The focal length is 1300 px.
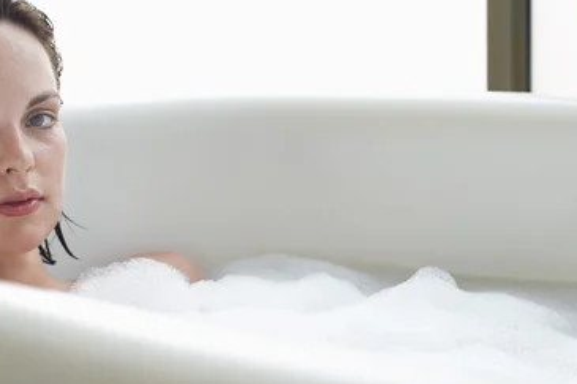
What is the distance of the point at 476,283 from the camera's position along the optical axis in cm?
170

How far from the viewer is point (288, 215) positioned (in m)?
1.78

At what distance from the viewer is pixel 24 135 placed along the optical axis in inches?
53.9

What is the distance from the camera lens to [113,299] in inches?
61.4

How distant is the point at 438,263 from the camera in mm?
1727

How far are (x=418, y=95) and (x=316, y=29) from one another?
1.14 meters

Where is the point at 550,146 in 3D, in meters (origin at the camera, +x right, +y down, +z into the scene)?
(0.33, -0.06, 1.64)

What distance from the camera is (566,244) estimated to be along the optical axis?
1643 mm

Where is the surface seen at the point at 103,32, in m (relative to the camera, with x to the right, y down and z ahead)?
(-0.46, -0.39, 3.20)

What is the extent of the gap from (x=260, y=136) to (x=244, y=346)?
4.22 ft

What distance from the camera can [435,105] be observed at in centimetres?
172

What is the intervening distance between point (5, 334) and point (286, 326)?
89 centimetres

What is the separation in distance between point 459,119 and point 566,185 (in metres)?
0.17

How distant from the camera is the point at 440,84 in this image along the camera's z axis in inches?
107

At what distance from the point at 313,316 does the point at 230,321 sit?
0.11 meters

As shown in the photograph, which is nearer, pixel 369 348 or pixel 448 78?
pixel 369 348

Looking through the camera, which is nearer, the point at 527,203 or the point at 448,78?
the point at 527,203

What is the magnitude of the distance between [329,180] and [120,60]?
5.05 feet

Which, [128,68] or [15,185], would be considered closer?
[15,185]

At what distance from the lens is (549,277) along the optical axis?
1.66 metres

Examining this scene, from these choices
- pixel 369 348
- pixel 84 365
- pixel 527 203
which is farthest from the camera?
pixel 527 203

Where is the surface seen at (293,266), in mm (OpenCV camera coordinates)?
(6, 100, 1748)

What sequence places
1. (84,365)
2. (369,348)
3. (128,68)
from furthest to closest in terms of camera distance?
1. (128,68)
2. (369,348)
3. (84,365)
